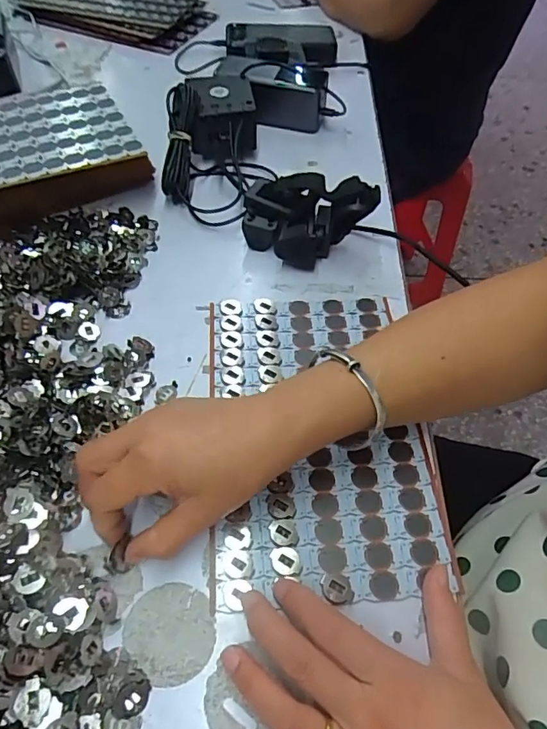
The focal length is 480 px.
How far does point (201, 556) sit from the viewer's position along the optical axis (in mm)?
304

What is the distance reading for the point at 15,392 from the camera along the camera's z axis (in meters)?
0.357

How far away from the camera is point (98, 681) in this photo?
0.255 meters

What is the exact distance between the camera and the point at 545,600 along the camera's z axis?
27.3 centimetres

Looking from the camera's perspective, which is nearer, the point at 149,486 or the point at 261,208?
the point at 149,486

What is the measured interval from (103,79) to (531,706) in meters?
0.829

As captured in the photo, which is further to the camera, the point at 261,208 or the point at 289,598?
the point at 261,208

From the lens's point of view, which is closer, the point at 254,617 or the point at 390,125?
the point at 254,617

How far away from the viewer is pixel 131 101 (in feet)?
2.345

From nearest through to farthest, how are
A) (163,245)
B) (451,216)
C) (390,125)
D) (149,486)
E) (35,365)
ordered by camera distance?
(149,486), (35,365), (163,245), (390,125), (451,216)

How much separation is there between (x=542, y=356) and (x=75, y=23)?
83.7cm

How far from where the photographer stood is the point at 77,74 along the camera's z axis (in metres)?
0.698

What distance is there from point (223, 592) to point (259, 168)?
0.445 m

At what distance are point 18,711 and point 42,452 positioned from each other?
0.500ft

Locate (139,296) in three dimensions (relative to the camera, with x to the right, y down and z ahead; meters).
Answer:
(-0.120, -0.060, 0.439)

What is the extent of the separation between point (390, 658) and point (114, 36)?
87.2 centimetres

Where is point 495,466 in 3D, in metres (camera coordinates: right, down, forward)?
(0.247, 0.114, 0.528)

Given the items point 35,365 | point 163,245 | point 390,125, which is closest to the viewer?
point 35,365

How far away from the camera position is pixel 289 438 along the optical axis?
0.279 metres

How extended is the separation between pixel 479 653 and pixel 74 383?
340 mm

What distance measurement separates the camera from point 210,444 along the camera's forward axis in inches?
10.57

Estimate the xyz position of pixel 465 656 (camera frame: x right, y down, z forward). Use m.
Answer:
(0.104, 0.158, 0.250)

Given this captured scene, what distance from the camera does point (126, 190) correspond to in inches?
20.36
